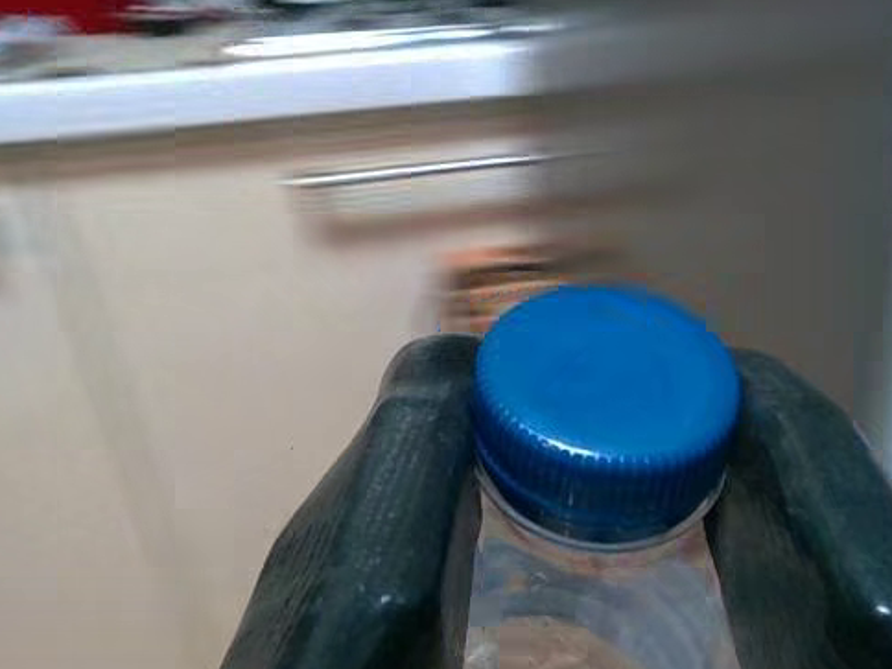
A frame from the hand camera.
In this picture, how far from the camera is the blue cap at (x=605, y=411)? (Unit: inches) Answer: That's 2.9 in.
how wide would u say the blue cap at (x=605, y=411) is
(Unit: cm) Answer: The blue cap at (x=605, y=411): about 2.6 cm.
